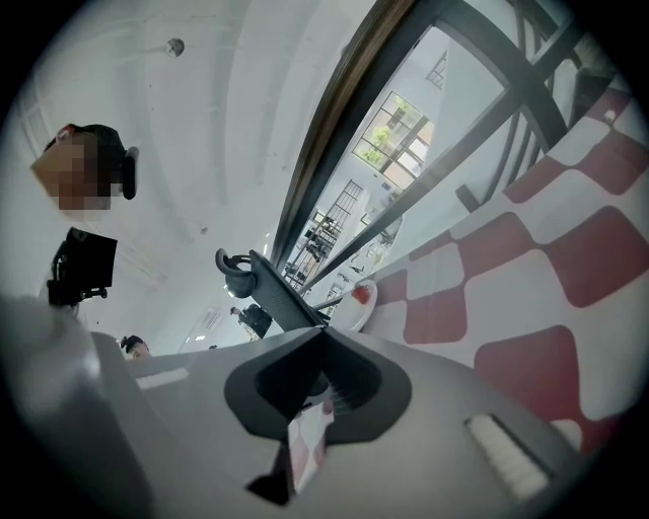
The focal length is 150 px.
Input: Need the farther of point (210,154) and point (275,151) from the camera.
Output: point (275,151)
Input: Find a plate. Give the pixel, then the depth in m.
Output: (352,309), 0.36m
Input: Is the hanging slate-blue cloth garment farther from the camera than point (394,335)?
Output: I can't spot any hanging slate-blue cloth garment.
